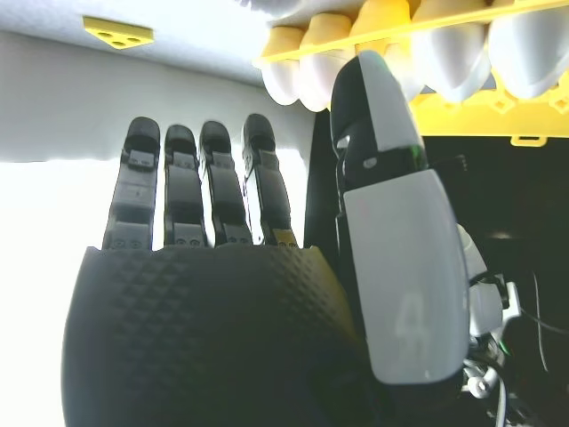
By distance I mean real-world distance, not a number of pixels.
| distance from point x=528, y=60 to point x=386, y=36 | 8cm. |
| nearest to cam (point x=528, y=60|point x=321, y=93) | Point x=528, y=60. |
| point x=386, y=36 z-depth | 17cm. |
